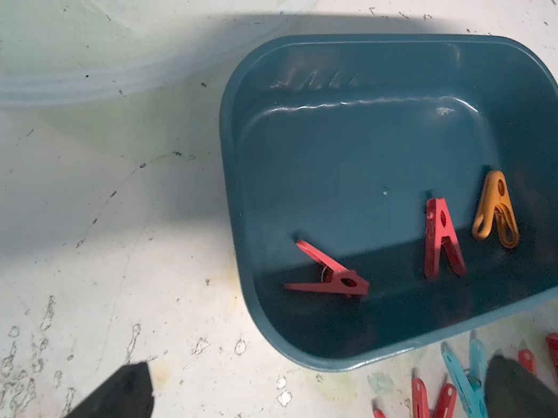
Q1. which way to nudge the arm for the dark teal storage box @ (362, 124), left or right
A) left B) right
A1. B

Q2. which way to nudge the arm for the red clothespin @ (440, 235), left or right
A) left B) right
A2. B

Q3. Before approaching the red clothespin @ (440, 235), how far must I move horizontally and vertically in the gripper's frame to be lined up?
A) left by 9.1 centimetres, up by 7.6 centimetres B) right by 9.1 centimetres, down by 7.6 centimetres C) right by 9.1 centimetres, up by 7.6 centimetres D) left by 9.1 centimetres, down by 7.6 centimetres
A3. B

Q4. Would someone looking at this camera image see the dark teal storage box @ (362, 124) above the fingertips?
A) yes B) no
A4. A

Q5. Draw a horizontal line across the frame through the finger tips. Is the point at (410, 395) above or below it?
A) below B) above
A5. A

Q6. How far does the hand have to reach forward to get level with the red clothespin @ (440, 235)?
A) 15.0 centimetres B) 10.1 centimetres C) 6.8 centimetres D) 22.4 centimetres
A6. A

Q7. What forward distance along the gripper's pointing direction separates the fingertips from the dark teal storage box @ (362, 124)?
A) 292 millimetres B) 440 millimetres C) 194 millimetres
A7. C

